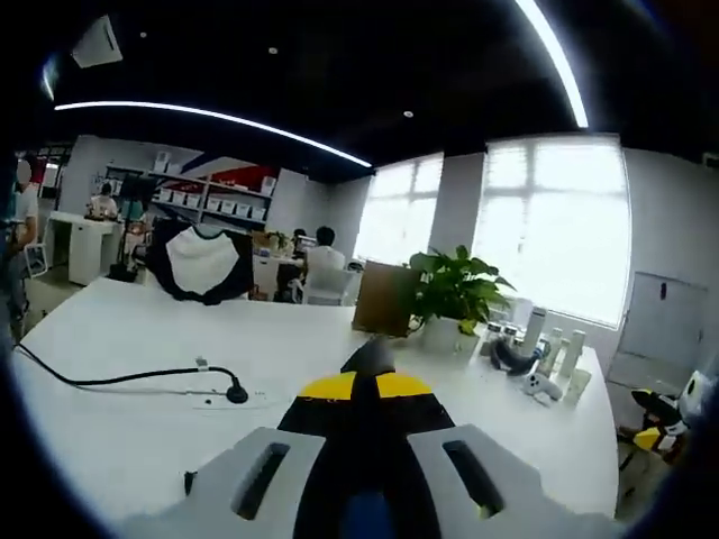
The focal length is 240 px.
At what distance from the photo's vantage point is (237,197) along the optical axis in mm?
4183

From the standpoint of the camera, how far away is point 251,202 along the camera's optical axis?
14.297 ft

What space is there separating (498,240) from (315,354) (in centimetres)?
230.4

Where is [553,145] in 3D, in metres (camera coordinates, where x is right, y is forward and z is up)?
(1.965, 1.667, 1.281)

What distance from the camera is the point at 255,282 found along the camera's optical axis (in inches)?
98.60

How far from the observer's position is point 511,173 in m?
2.128

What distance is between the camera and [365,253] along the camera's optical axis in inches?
162.78

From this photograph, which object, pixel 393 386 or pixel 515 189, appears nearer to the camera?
pixel 393 386

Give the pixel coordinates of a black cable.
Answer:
[124,378]

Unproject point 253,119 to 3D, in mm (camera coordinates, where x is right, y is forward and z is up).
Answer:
(-1776, 2830, 2278)

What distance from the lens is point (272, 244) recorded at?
9.191 feet

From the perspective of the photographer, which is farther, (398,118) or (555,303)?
(398,118)

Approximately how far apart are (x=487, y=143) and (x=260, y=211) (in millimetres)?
4249

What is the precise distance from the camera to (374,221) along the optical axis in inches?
160.27

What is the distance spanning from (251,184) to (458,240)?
13.798 ft

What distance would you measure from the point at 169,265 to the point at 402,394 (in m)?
0.947

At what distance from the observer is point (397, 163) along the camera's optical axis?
375.7 cm

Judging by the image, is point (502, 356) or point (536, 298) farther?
point (536, 298)
